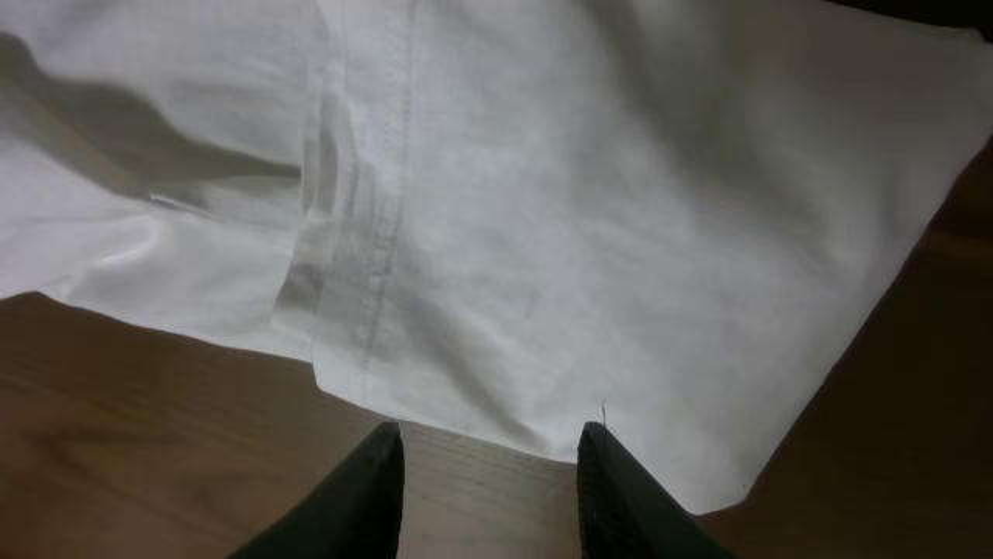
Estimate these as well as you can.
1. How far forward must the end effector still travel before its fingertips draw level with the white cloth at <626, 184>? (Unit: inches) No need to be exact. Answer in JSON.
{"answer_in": 3}
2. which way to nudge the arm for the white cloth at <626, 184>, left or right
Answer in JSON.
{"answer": "right"}
